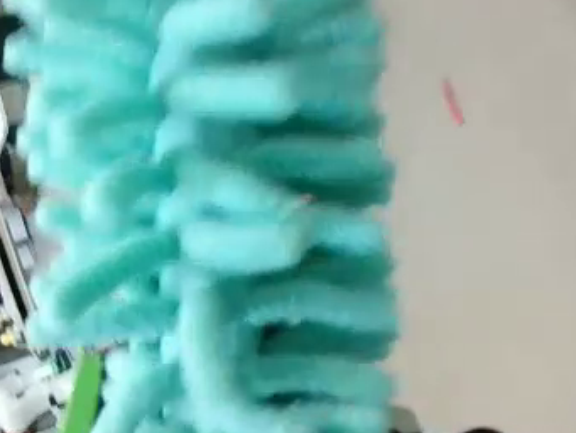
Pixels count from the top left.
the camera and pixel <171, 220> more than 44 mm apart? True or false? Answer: True
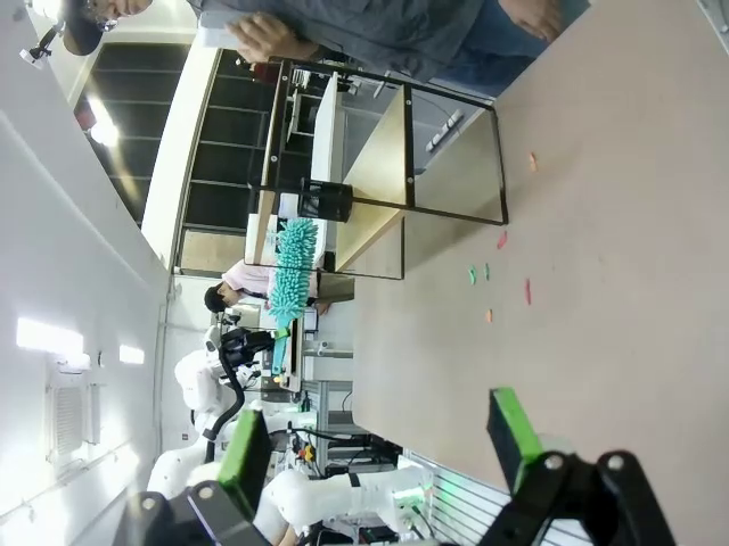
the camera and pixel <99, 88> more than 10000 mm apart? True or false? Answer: False
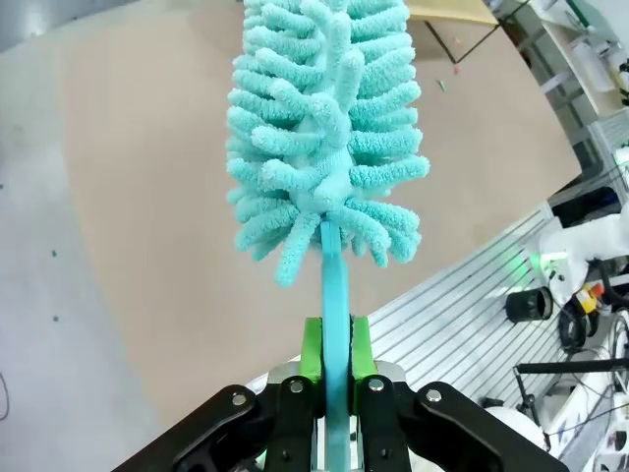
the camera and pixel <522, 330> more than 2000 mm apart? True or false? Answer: False
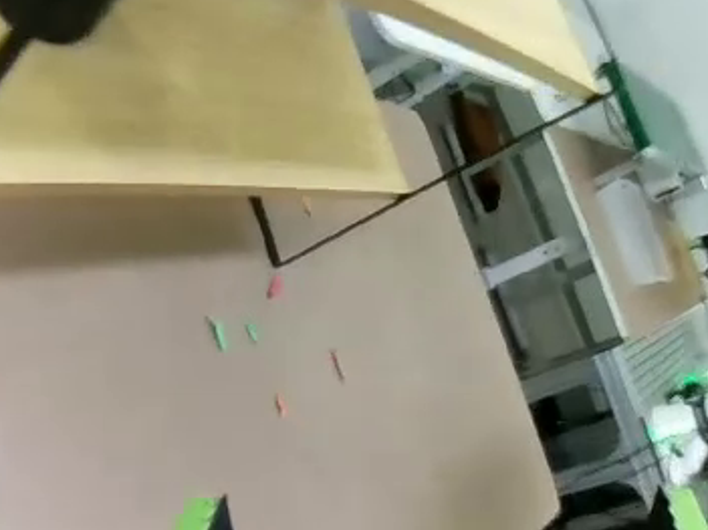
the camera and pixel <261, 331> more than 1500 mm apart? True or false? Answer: False
